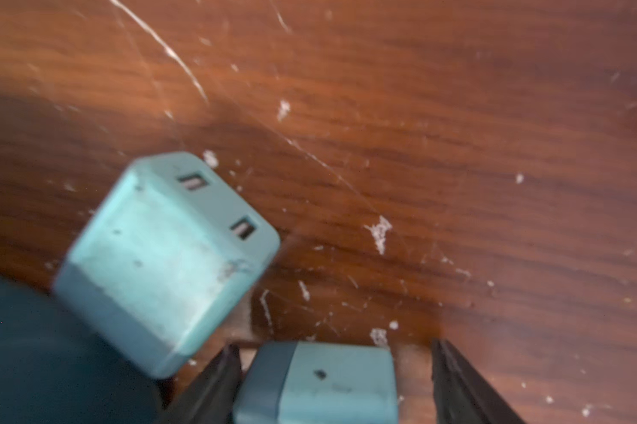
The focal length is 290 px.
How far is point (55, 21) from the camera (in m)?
0.089
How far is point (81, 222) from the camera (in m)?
0.104
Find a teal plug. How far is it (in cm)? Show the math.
Position in the image: (176, 247)
Endpoints: (101, 205), (228, 313)
Size in pixels = sqrt((228 - 101)^2 + (313 - 205)^2) = 167 px
Physical size: about 3.8 cm
Distance from the camera = focal length * physical size / size in pixels = 290 * 3.8 / 167 = 6.6 cm
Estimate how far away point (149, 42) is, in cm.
8.7
